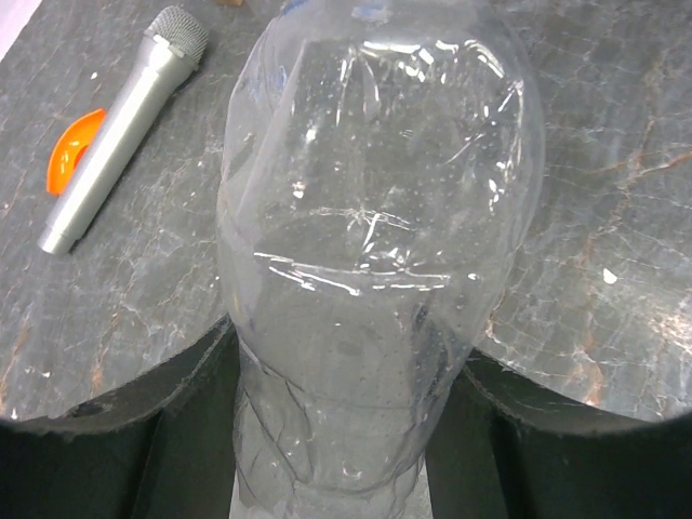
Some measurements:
Note to self: check how much farther the spot at [109, 168] is from the camera than the spot at [634, 257]. (Unit: cm) Leave out the unit.
12.9

How far does the spot at [196, 213] lie from the point of view of this shot in cm? Leave out the unit.
37.6

Estimate how far from the lens the spot at [159, 399] is. (Unit: cm) Leave out the unit.
7.9

Please compute the straight-line distance between the spot at [55, 331] and the spot at [550, 38]. (Unit: cm) Leave out the unit.
45.0

Depth estimate for the spot at [55, 331], please. (Unit: cm) Leave out the unit.
40.2

